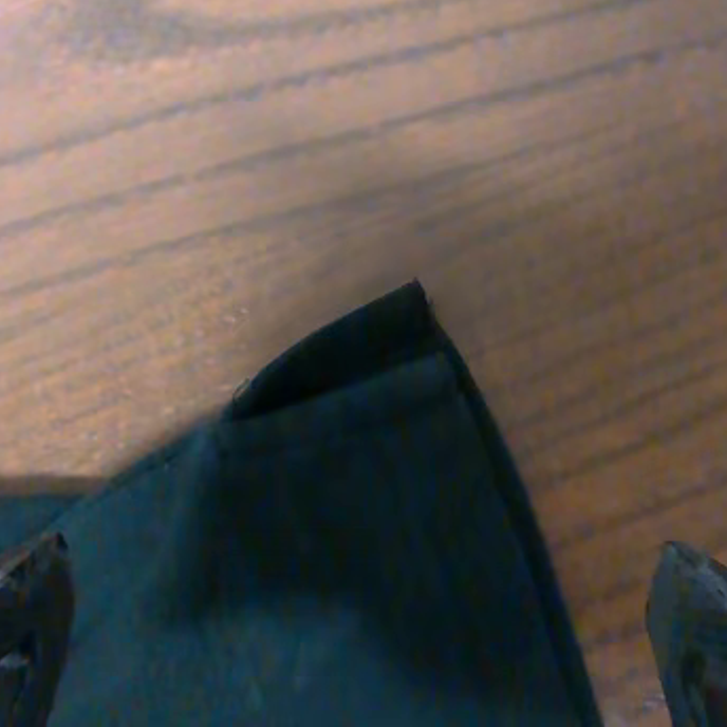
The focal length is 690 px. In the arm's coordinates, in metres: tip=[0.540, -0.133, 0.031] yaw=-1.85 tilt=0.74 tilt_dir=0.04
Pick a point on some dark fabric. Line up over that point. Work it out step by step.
Dark fabric: pixel (313, 578)
Spot straight below the gripper: (414, 579)
Gap right in the image ≈ -0.020 m
Gap up in the image ≈ 0.001 m
Image right, in the arm's axes = (cos(yaw), sin(yaw)) = (cos(-1.85), sin(-1.85)) = (-0.276, -0.961)
Image up, in the arm's axes = (-sin(yaw), cos(yaw)) = (0.961, -0.276)
Move = gap right * image right + gap up * image up = -0.020 * (-0.276, -0.961) + 0.001 * (0.961, -0.276) = (0.006, 0.019) m
New position = tip + move = (0.540, -0.133) + (0.006, 0.019) = (0.546, -0.114) m
Distance to move = sqrt(0.006^2 + 0.019^2) = 0.01992 m
Lined up already (within 0.02 m)? 0.01992 < 0.02, so yes
